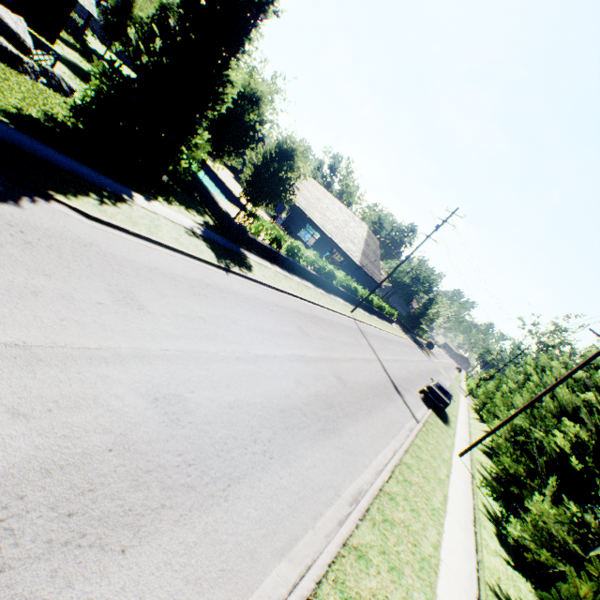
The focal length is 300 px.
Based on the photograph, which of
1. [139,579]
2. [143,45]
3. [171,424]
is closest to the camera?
[139,579]

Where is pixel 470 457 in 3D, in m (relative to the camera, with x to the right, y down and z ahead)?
(10.02, 9.31, 17.67)

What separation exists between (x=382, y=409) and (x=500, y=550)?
5.91 meters

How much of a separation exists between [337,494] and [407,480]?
3957 millimetres

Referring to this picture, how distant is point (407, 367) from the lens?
27.3 m

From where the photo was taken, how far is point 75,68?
806 inches

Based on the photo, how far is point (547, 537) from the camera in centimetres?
798

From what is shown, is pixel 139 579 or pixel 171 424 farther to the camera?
pixel 171 424

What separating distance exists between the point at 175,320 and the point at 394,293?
223ft

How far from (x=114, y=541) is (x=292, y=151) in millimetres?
16863

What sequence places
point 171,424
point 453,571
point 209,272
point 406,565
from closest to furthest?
point 171,424
point 406,565
point 453,571
point 209,272

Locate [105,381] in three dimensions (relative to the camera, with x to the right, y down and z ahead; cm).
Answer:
(-293, 122, 452)

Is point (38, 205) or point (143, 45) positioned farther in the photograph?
point (143, 45)

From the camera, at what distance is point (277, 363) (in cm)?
907

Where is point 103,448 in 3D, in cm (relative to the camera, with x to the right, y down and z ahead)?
(-249, 189, 381)

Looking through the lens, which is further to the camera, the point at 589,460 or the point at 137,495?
the point at 589,460

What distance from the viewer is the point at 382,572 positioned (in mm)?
5555

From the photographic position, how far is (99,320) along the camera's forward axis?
5.34 m

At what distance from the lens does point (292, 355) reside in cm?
1038

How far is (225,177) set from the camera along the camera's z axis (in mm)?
36281

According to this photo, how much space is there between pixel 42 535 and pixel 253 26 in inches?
633

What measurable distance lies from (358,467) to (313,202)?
3701 cm

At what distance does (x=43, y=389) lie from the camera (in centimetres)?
381
